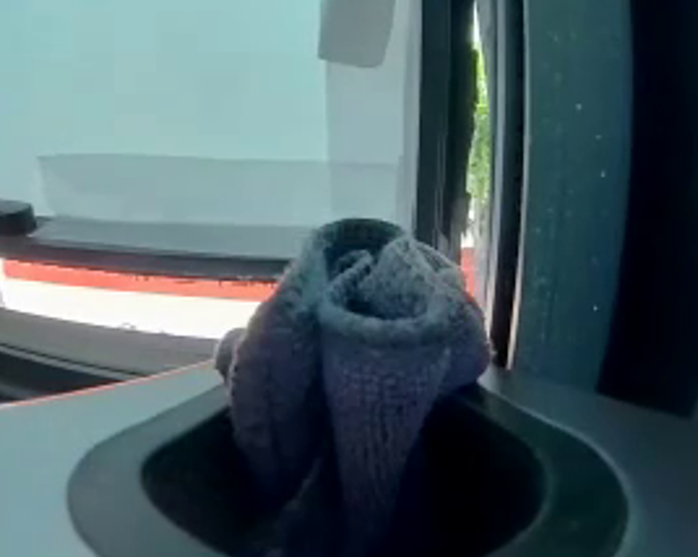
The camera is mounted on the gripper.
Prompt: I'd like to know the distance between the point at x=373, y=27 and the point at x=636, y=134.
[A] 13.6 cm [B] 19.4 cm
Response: A

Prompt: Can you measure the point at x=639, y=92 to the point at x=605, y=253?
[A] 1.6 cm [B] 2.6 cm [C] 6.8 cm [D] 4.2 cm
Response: D

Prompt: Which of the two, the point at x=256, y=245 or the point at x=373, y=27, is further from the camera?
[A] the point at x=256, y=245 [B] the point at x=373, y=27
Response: A

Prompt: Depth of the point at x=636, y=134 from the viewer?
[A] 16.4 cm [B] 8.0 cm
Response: B

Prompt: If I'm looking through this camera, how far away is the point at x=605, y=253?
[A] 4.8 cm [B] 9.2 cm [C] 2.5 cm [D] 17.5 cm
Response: B

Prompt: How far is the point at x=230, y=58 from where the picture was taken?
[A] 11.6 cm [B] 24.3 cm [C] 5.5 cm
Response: B

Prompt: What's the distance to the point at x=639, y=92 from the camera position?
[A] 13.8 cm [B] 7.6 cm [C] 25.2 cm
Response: B

